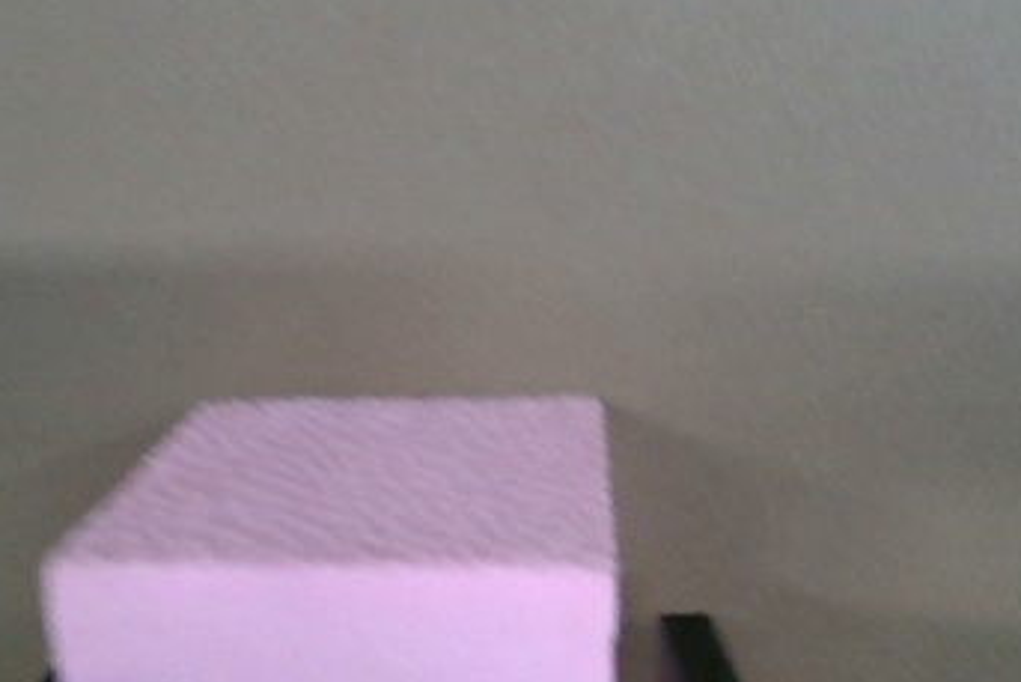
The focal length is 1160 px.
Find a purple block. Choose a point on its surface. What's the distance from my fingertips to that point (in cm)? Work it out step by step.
Where the fingertips would meet: at (401, 653), depth ≈ 16.4 cm
Purple block: at (334, 614), depth ≈ 11.9 cm
Forward = object depth - fingertip depth = 11.9 - 16.4 = -4.5 cm
Right of the fingertips ≈ -0.4 cm
Down from the fingertips ≈ -2.0 cm
Straight-line distance = √(forward² + right² + down²) = √((-4.5)² + (-0.4)² + (-2.0)²) = 4.9 cm
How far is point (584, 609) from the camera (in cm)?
11.7
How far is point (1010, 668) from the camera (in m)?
0.17
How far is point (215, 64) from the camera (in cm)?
16.7
